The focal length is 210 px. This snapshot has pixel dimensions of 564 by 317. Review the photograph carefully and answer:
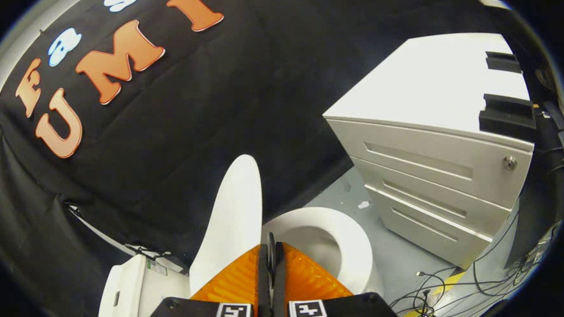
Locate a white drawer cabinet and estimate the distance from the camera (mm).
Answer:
(438, 172), 311 mm

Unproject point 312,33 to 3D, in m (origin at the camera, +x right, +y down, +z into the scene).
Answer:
(0.183, -0.804, 0.943)

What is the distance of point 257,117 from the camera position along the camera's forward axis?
106.6 cm

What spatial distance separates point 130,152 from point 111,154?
12.6cm

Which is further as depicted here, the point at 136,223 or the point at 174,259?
the point at 174,259

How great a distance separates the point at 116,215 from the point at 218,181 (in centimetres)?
75.6

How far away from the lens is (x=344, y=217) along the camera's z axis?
50.7 cm

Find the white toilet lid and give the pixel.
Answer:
(233, 211)

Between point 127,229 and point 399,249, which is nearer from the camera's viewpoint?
point 399,249

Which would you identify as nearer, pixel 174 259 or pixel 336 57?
pixel 336 57

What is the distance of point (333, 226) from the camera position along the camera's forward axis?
50.6cm

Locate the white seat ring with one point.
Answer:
[348,243]

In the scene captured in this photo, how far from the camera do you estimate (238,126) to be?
1045 mm

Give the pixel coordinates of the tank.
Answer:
(127, 298)

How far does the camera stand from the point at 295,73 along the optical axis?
40.55 inches

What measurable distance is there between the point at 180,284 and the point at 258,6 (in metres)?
1.45

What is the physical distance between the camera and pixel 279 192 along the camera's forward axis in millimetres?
1353

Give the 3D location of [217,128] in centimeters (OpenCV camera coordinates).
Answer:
(-32.6, -17.4, 100.7)

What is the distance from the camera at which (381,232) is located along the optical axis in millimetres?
921

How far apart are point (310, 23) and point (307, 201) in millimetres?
1362

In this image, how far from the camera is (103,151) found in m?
0.78
